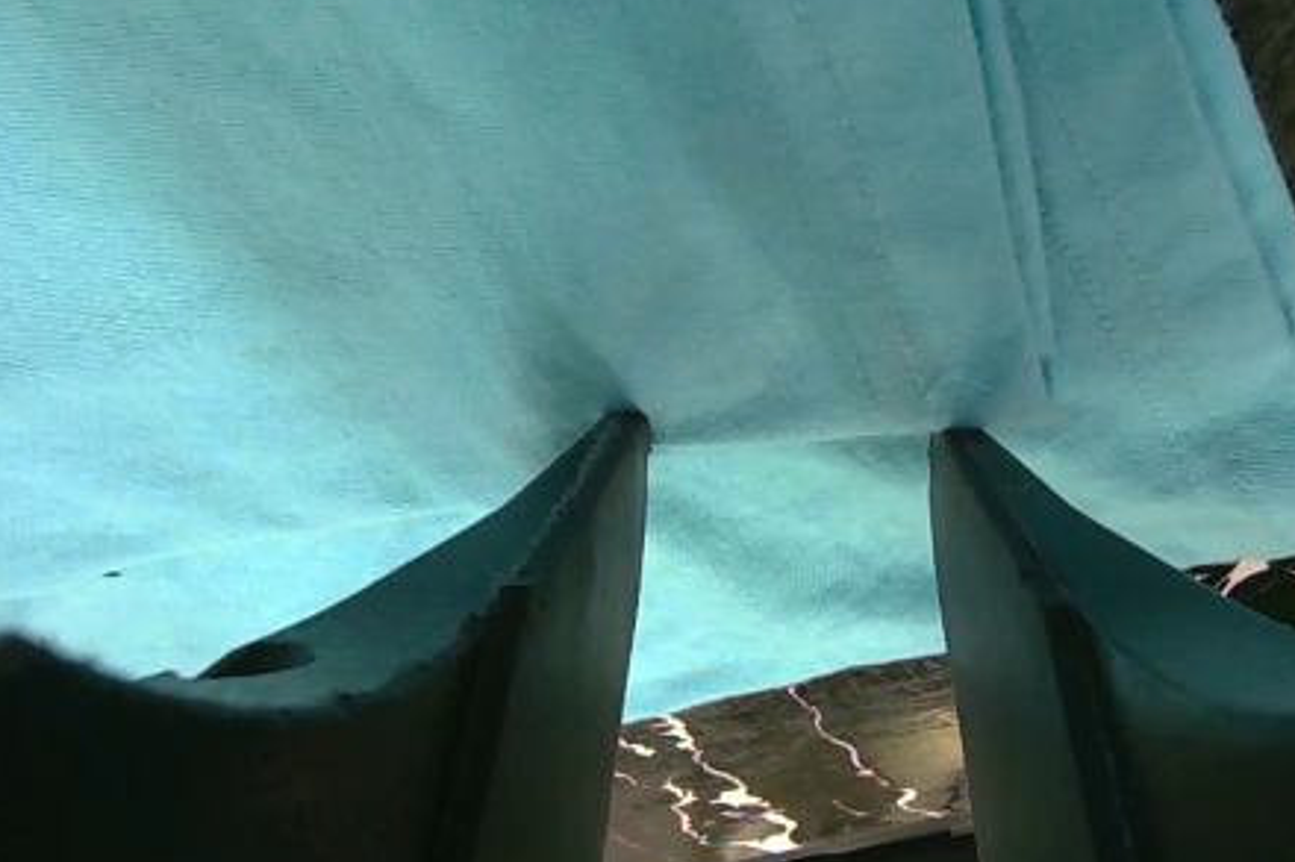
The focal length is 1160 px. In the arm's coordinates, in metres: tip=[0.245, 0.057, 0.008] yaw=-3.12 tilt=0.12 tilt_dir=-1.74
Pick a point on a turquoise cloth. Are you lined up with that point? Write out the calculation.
Turquoise cloth: pixel (437, 19)
Going straight down, the gripper lands at: (783, 443)
Gap right in the picture ≈ -0.031 m
Gap up in the picture ≈ 0.064 m
Picture right, in the arm's axes = (cos(yaw), sin(yaw)) = (cos(-3.12), sin(-3.12)) = (-1.000, -0.022)
Picture up, in the arm's axes = (-sin(yaw), cos(yaw)) = (0.022, -1.000)
Move = gap right · picture right + gap up · picture up = -0.031 · (-1.000, -0.022) + 0.064 · (0.022, -1.000) = (0.032, -0.063) m
Target = tip + move = (0.245, 0.057) + (0.032, -0.063) = (0.277, -0.006) m
Length of the move = √(0.032² + (-0.063)²) = 0.071 m
Lined up (within 0.02 m)? 0.071 ≥ 0.02, so no
